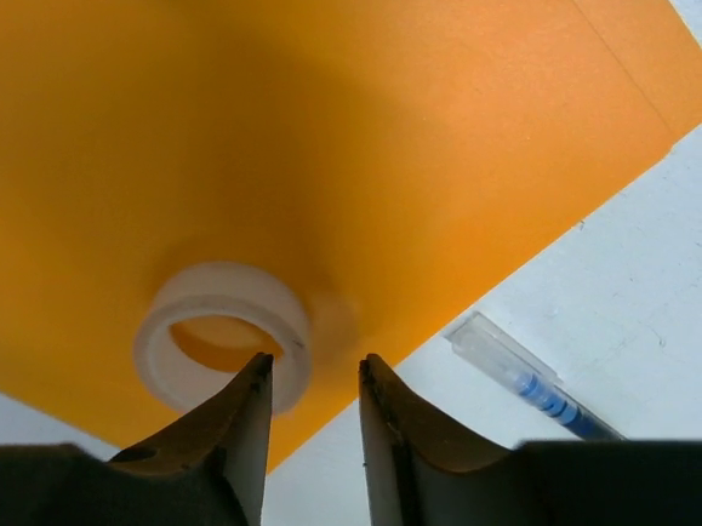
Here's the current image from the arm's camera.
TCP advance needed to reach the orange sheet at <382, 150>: 3 cm
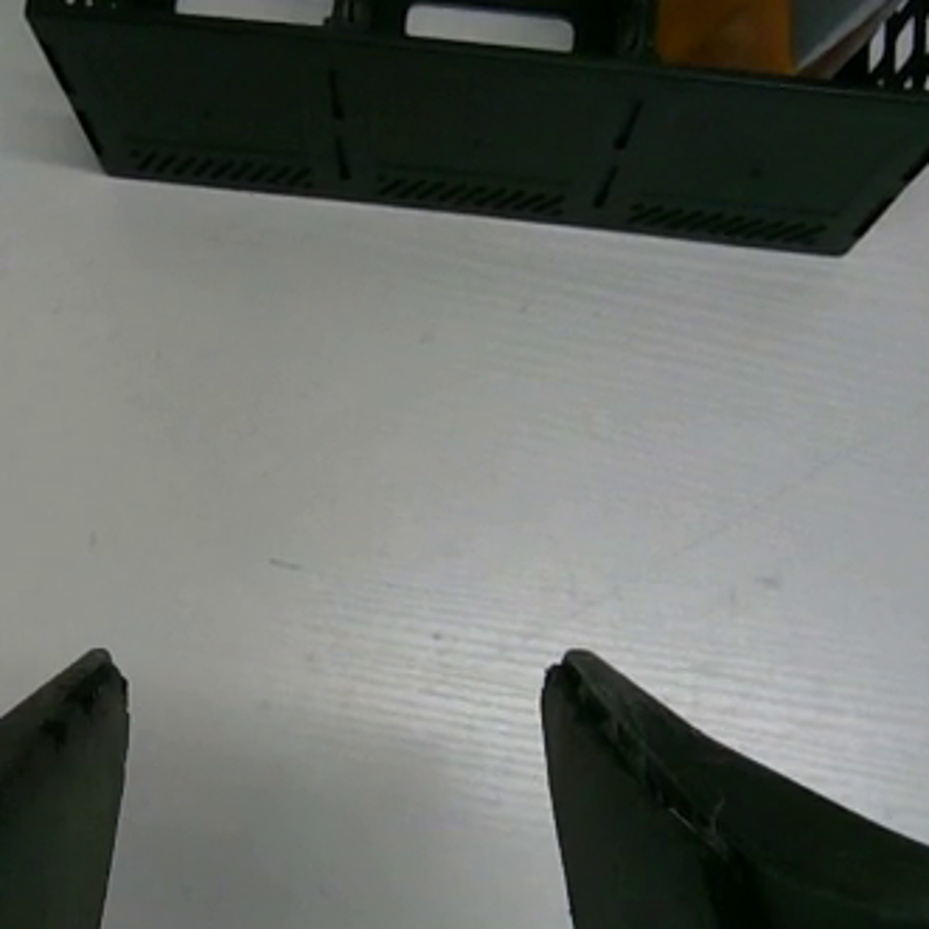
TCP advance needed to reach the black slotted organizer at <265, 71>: 21 cm
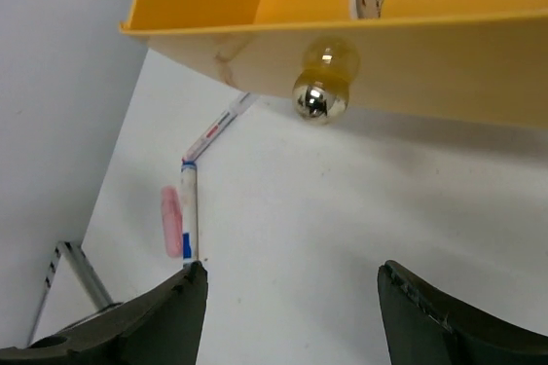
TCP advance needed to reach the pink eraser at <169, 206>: 21 cm
